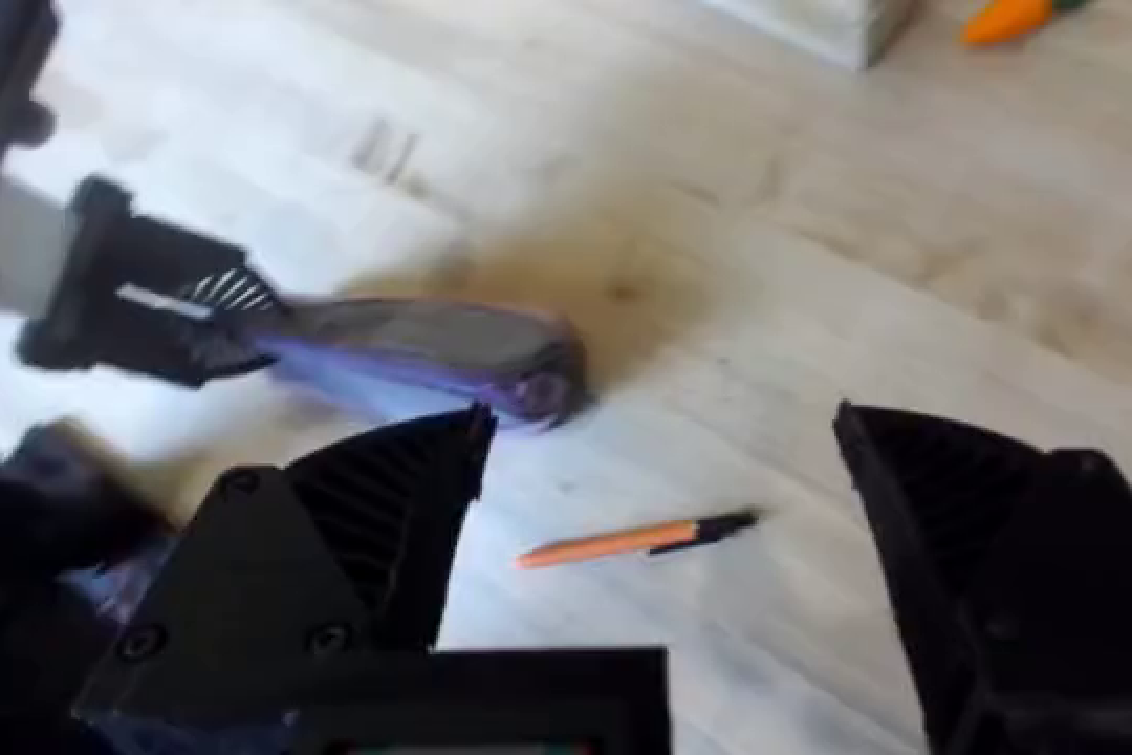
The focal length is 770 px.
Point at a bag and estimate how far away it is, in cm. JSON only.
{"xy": [422, 349], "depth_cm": 41.3}
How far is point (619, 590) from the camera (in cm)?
44.7
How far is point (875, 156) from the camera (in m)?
0.479
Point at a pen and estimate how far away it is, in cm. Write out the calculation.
Location: (634, 544)
Endpoints: (516, 564), (757, 519)
Apparent size = sqrt((757 - 516)^2 + (564 - 519)^2) = 245 px
Actual size: about 14.7 cm
Depth = focal length * actual size / apparent size = 770 * 14.7 / 245 = 46.2 cm
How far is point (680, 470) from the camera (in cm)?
45.6
